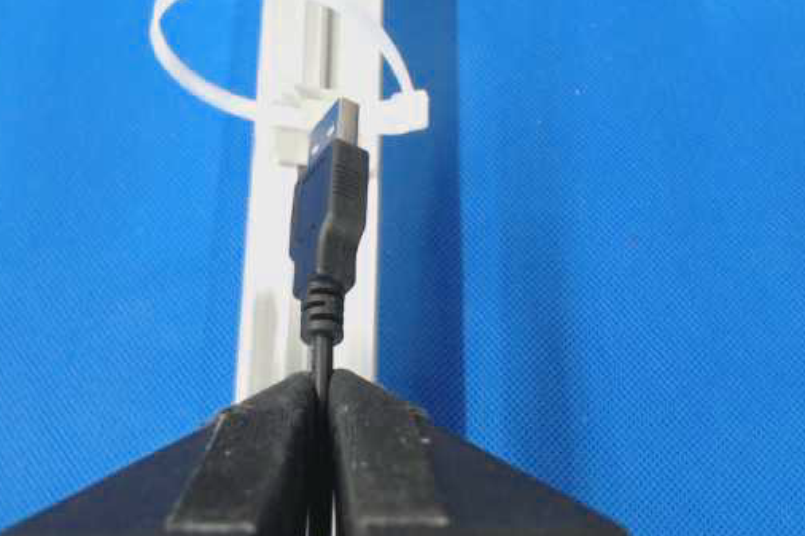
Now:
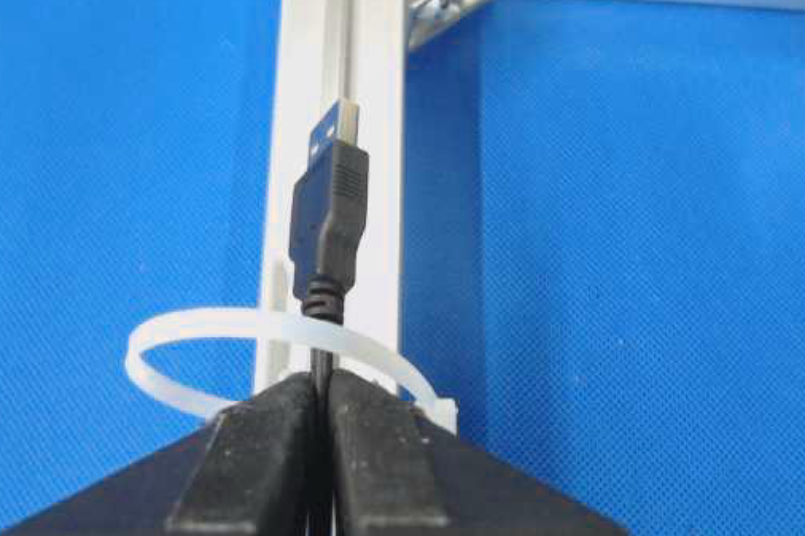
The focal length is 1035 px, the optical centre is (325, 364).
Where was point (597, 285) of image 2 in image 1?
[558, 46]
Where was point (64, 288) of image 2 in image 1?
[93, 48]
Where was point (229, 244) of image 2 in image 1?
[236, 13]
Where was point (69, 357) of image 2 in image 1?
[99, 102]
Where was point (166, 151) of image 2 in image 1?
out of view
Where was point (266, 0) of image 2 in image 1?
out of view
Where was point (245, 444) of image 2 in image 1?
on the gripper
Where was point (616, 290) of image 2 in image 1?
[575, 50]
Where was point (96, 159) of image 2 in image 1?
out of view
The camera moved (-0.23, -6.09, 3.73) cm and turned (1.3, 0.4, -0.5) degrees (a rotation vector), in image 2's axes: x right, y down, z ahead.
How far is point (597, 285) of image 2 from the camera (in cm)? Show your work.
Same point in image 1: (558, 46)
Lens distortion: small
Corrected for the turn = (558, 46) rotated by (-1.3, -0.4, 0.5) degrees = (552, 74)
Disparity in y = 74 - 285 = -211 px
Pixels from centre = 74 - 364 = -290 px
Depth = (focal length * move down - pixels from centre * move ahead) / disparity = (1035 * (-6.09) - (-290) * 3.73) / (-211) = (-6303.15 - (-1081.7)) / (-211) = -5221.45 / (-211) = 24.7 cm
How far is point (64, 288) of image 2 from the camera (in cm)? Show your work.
Same point in image 1: (93, 48)
Lens distortion: small
Corrected for the turn = (93, 48) rotated by (-1.3, -0.4, 0.5) degrees = (90, 71)
Disparity in y = 71 - 288 = -217 px
Pixels from centre = 71 - 364 = -293 px
Depth = (focal length * move down - pixels from centre * move ahead) / disparity = (1035 * (-6.09) - (-293) * 3.73) / (-217) = (-6303.15 - (-1092.89)) / (-217) = -5210.26 / (-217) = 24.0 cm
